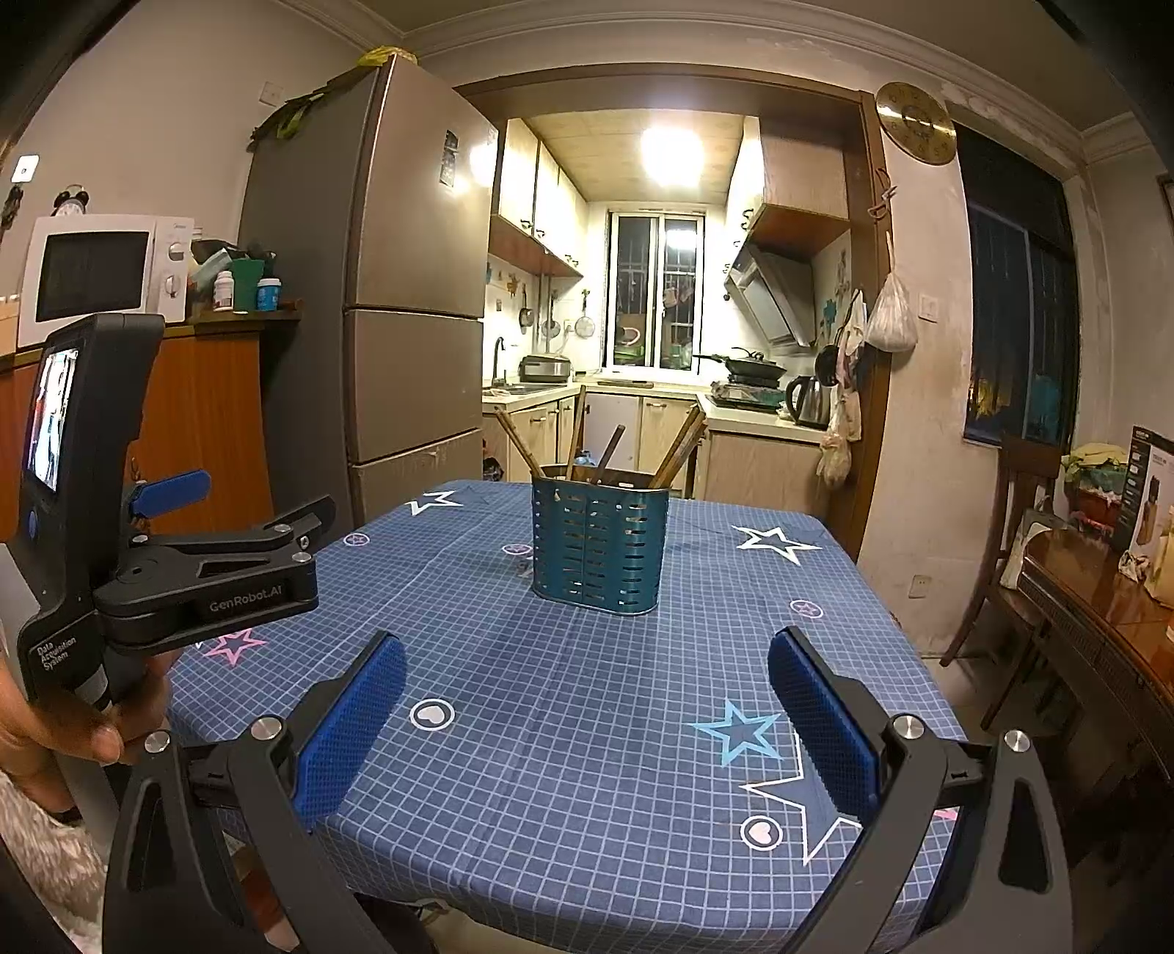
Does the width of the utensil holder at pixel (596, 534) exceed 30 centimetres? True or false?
false
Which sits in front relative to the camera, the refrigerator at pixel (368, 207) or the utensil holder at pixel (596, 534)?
the utensil holder
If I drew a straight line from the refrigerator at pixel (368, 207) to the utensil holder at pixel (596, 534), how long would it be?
approximately 0.874 metres
